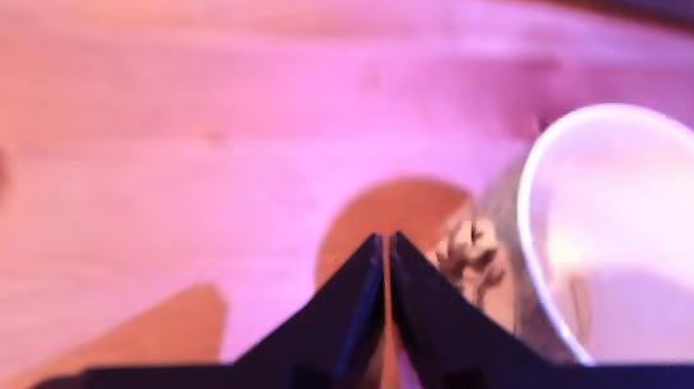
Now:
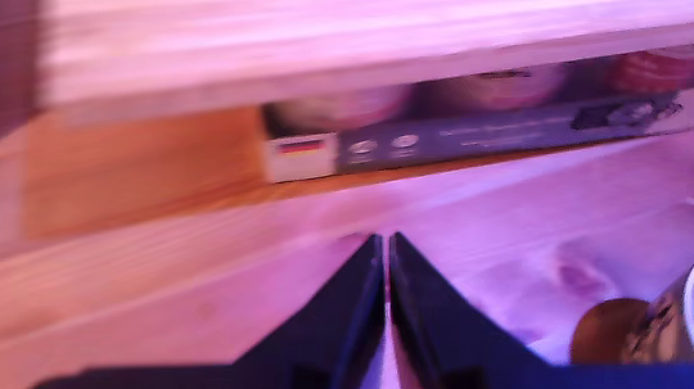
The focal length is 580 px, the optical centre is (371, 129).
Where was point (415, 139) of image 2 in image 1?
out of view
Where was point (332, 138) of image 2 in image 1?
out of view
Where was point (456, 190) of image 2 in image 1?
[660, 53]
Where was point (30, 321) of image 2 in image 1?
[155, 19]
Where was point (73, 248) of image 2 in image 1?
out of view
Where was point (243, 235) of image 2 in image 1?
[421, 15]
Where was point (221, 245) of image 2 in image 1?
[395, 17]
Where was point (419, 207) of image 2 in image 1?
[619, 56]
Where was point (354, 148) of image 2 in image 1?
out of view
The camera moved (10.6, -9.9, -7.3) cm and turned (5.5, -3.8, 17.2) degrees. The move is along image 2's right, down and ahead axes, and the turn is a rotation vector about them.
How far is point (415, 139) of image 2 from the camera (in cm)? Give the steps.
Match in image 1: out of view, so can't triangulate
Depth by eye ≈ 36.0 cm
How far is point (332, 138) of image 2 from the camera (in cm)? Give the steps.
Match in image 1: out of view, so can't triangulate
Depth by eye ≈ 34.0 cm
